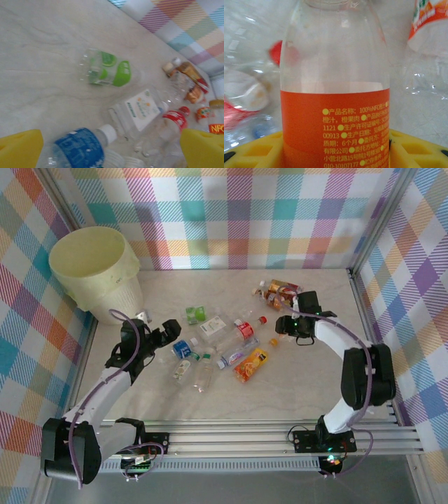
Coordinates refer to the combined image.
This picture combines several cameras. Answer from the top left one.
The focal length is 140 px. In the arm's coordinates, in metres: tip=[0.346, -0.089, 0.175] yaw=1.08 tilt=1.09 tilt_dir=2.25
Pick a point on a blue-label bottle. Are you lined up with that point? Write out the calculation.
Blue-label bottle: at (78, 147)
Going straight down, the gripper lands at: (58, 146)
Error right in the image ≈ 0.021 m
Error up in the image ≈ 0.000 m
Image right, in the arm's axes = (cos(yaw), sin(yaw)) = (cos(1.08), sin(1.08)) = (0.471, 0.882)
Image up, in the arm's axes = (-sin(yaw), cos(yaw)) = (-0.882, 0.471)
Move = error right * image right + error up * image up = 0.021 * (0.471, 0.882) + 0.000 * (-0.882, 0.471) = (0.010, 0.019) m
New position = tip + move = (0.346, -0.089) + (0.010, 0.019) = (0.356, -0.070) m
Length of the move = sqrt(0.010^2 + 0.019^2) = 0.021 m
Lined up (within 0.02 m)? 0.021 >= 0.02, so no
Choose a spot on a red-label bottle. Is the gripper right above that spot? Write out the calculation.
Red-label bottle: at (175, 119)
Going straight down, the gripper lands at: (58, 146)
Error right in the image ≈ 0.257 m
Error up in the image ≈ 0.068 m
Image right, in the arm's axes = (cos(yaw), sin(yaw)) = (cos(1.08), sin(1.08)) = (0.471, 0.882)
Image up, in the arm's axes = (-sin(yaw), cos(yaw)) = (-0.882, 0.471)
Move = error right * image right + error up * image up = 0.257 * (0.471, 0.882) + 0.068 * (-0.882, 0.471) = (0.061, 0.259) m
New position = tip + move = (0.346, -0.089) + (0.061, 0.259) = (0.407, 0.170) m
Length of the move = sqrt(0.061^2 + 0.259^2) = 0.266 m
Lined up (within 0.02 m)? 0.266 >= 0.02, so no
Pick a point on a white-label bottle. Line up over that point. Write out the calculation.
White-label bottle: at (141, 108)
Going straight down, the gripper lands at: (58, 146)
Error right in the image ≈ 0.150 m
Error up in the image ≈ 0.076 m
Image right, in the arm's axes = (cos(yaw), sin(yaw)) = (cos(1.08), sin(1.08)) = (0.471, 0.882)
Image up, in the arm's axes = (-sin(yaw), cos(yaw)) = (-0.882, 0.471)
Move = error right * image right + error up * image up = 0.150 * (0.471, 0.882) + 0.076 * (-0.882, 0.471) = (0.004, 0.168) m
New position = tip + move = (0.346, -0.089) + (0.004, 0.168) = (0.350, 0.079) m
Length of the move = sqrt(0.004^2 + 0.168^2) = 0.168 m
Lined up before the move (within 0.02 m)? 0.168 >= 0.02, so no
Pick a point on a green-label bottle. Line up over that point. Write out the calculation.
Green-label bottle: at (108, 68)
Going straight down, the gripper lands at: (58, 146)
Error right in the image ≈ 0.063 m
Error up in the image ≈ 0.134 m
Image right, in the arm's axes = (cos(yaw), sin(yaw)) = (cos(1.08), sin(1.08)) = (0.471, 0.882)
Image up, in the arm's axes = (-sin(yaw), cos(yaw)) = (-0.882, 0.471)
Move = error right * image right + error up * image up = 0.063 * (0.471, 0.882) + 0.134 * (-0.882, 0.471) = (-0.089, 0.119) m
New position = tip + move = (0.346, -0.089) + (-0.089, 0.119) = (0.257, 0.030) m
Length of the move = sqrt((-0.089)^2 + 0.119^2) = 0.149 m
Lined up before the move (within 0.02 m)? 0.149 >= 0.02, so no
